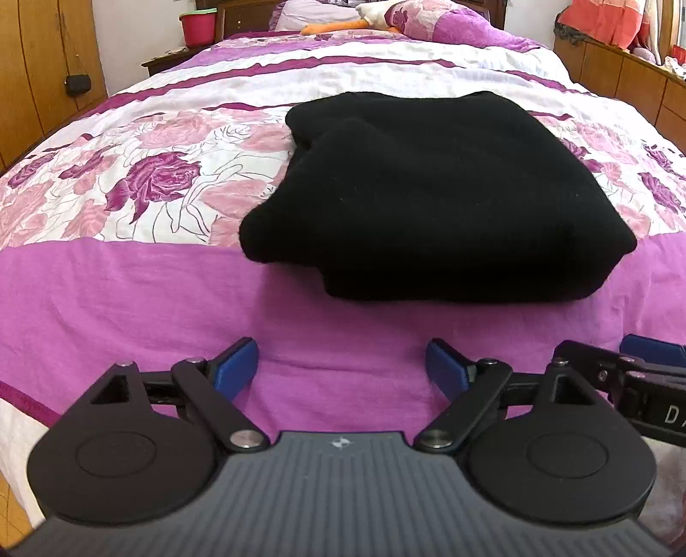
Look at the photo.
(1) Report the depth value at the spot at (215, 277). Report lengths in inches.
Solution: 6.7
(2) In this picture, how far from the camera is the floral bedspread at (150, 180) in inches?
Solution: 8.9
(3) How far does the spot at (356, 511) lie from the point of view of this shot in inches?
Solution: 1.6
